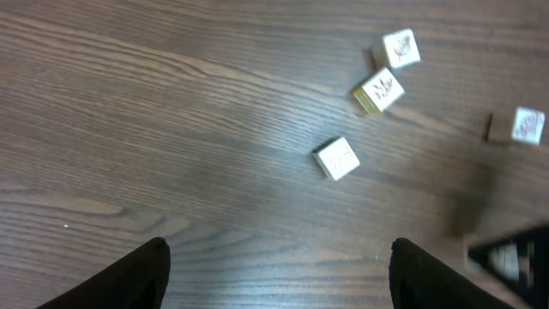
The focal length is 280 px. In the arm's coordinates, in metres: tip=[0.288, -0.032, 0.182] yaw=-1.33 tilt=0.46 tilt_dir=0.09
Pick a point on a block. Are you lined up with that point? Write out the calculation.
Block: pixel (336, 158)
Where the gripper would land: (260, 187)
Gap right in the image ≈ 0.069 m
Gap up in the image ≈ 0.030 m
Image right, in the arm's axes = (cos(yaw), sin(yaw)) = (cos(-1.33), sin(-1.33)) = (0.238, -0.971)
Image up, in the arm's axes = (-sin(yaw), cos(yaw)) = (0.971, 0.238)
Move = gap right × image right + gap up × image up = 0.069 × (0.238, -0.971) + 0.030 × (0.971, 0.238) = (0.046, -0.060) m
New position = tip + move = (0.288, -0.032) + (0.046, -0.060) = (0.334, -0.092) m
Length of the move = √(0.046² + (-0.060)²) = 0.076 m
Lined up (within 0.02 m)? 0.076 ≥ 0.02, so no
